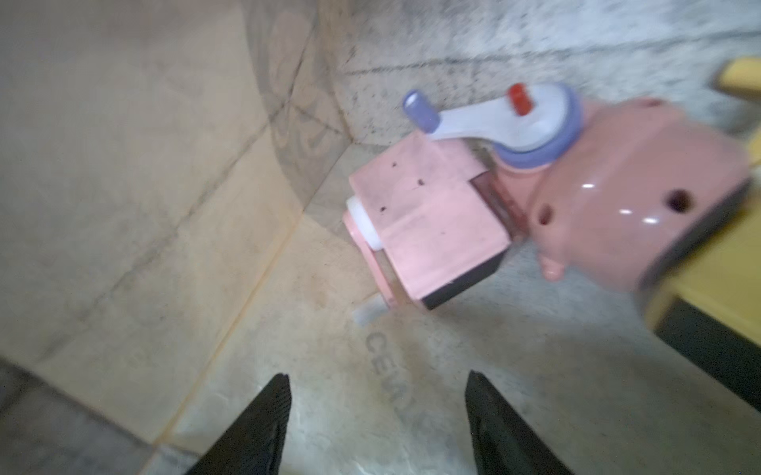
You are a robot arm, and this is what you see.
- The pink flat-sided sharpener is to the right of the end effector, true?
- yes
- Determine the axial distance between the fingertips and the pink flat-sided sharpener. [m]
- 0.052 m
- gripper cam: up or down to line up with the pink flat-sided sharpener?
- up
